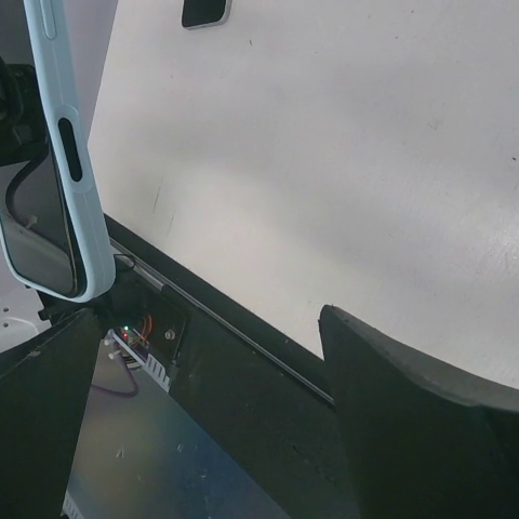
fingertips → the light blue phone case seen at (47, 24) (cm): 10.3
